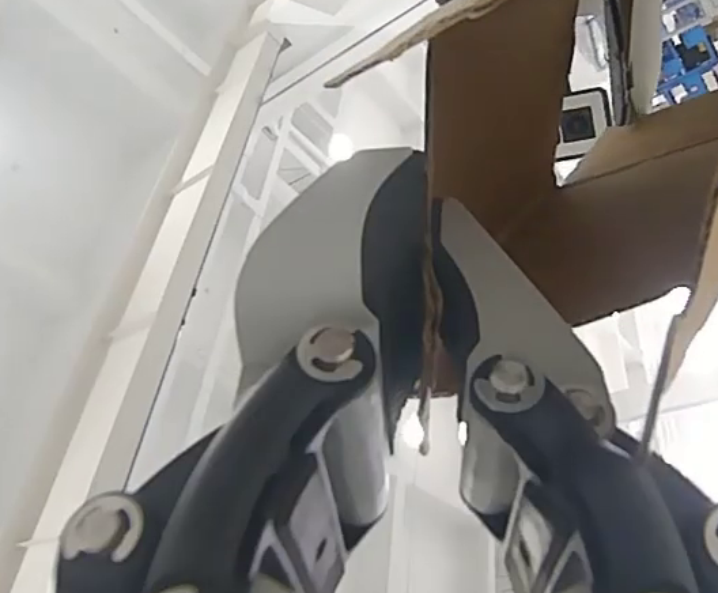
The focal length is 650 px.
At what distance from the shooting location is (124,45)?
6955mm

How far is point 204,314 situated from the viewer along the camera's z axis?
6.568 m

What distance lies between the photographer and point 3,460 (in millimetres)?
5704

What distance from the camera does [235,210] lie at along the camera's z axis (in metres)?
7.244

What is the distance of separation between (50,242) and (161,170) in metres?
1.413

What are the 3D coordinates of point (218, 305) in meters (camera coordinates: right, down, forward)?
(-1.404, 0.078, 6.748)

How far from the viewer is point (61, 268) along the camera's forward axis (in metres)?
6.237

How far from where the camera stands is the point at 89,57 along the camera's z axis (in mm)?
6673

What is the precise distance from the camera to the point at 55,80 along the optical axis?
639.6 cm

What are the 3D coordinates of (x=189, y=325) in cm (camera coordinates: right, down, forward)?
(-160.2, 26.7, 643.6)

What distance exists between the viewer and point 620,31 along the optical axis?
0.214 metres

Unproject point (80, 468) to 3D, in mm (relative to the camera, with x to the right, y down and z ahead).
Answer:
(-2150, 1321, 5404)

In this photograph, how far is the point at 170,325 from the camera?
5.914 meters
